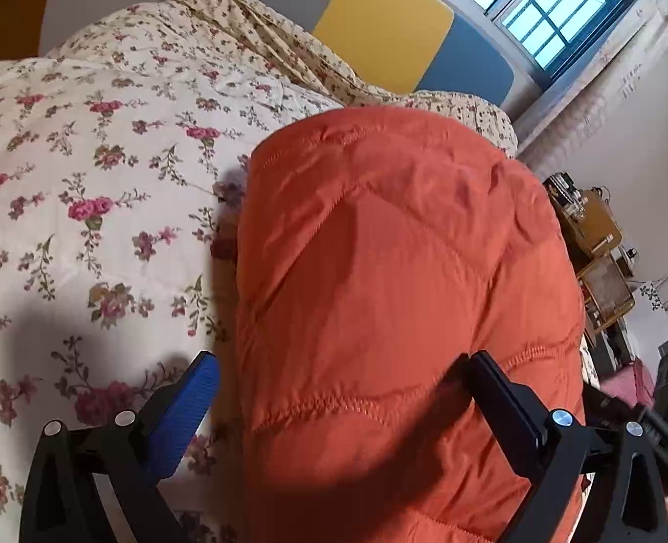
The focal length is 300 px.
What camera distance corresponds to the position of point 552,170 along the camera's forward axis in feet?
4.05

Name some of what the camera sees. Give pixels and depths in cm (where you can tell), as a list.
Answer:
- flowered quilt (76,149)
- orange padded coat (393,287): 10.8 cm

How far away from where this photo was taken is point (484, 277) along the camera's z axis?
0.12 m

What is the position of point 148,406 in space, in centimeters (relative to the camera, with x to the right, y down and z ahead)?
(-5.4, 3.9, 7.0)

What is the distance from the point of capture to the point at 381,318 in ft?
0.34

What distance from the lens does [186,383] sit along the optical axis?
8.2 centimetres

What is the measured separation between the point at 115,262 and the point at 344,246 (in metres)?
0.12

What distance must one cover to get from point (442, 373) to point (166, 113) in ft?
0.91

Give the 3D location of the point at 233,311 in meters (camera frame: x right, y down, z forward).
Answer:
(-0.053, 0.021, 0.153)

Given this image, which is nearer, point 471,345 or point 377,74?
point 471,345

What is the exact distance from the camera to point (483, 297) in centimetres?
11.6

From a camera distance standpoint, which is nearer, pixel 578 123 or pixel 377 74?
pixel 377 74

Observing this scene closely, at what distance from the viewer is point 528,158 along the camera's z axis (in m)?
1.18

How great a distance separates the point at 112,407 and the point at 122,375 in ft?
0.05

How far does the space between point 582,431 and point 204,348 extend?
151 mm

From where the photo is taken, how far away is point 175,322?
0.430ft

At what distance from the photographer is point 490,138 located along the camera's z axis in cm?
92.2

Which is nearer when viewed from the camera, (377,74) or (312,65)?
(312,65)
